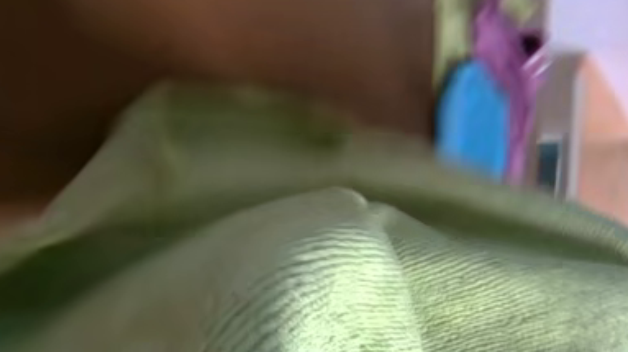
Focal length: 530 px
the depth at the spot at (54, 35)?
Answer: 23.1 centimetres from the camera.
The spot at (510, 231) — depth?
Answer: About 23.1 centimetres from the camera.
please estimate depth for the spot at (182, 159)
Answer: Approximately 26.9 centimetres.
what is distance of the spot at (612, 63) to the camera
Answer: Around 137.4 centimetres.
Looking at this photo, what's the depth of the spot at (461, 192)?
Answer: It's about 22.7 centimetres away.
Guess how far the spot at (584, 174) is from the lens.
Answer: 141.0 centimetres from the camera.
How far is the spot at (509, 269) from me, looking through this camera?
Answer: About 20.5 centimetres from the camera.
